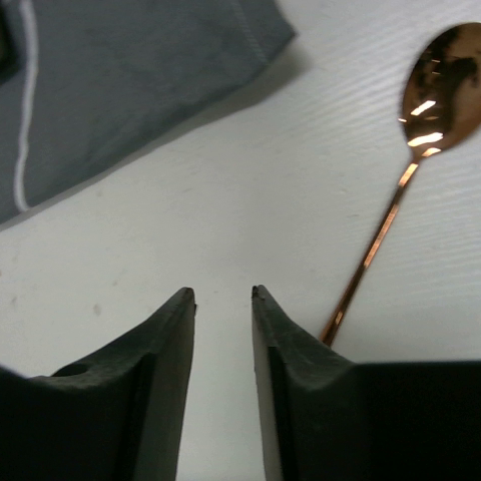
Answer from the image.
> Seen from the wrist camera, if a straight sideways move brings the gripper against the copper spoon @ <458, 75>, which side of the copper spoon @ <458, 75>, left or right, stays untouched?
Right.
> If the copper spoon @ <458, 75> were knocked straight sideways toward the closer of the photo's left and right edges, which edge would it head for, left or right?
Right.
